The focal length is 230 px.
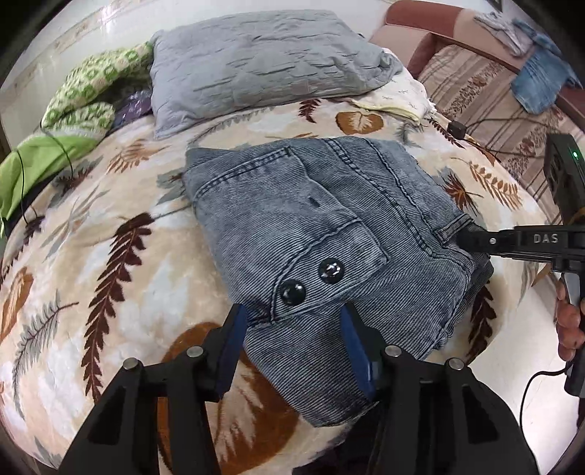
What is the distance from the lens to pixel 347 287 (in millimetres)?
122

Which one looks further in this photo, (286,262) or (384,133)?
(384,133)

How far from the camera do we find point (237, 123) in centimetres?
38.9

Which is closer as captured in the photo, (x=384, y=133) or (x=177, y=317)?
(x=177, y=317)

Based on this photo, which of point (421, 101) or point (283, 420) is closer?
point (283, 420)

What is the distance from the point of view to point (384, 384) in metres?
0.06

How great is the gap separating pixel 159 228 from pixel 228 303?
0.13m

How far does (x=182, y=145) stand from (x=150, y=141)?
0.12 m

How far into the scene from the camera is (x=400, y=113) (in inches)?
16.36

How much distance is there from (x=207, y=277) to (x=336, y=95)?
0.55m

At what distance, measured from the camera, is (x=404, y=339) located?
0.11m

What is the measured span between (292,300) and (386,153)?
0.543ft

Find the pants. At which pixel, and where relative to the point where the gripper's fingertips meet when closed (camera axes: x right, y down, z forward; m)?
[321, 234], offset (0.018, -0.045, 0.001)

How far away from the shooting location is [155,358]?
133 mm

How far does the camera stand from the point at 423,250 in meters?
0.14

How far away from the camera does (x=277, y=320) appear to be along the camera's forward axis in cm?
11.9

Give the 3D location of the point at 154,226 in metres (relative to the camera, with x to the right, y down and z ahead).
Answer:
(-0.153, -0.028, 0.216)

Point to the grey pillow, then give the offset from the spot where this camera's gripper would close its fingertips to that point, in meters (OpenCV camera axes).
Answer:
(263,68), offset (-0.060, -0.429, 0.232)

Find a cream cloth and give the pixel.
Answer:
[394,95]

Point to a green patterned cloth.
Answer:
(85, 99)

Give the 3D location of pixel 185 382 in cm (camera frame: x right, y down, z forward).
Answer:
(-3.4, 4.2, 5.7)
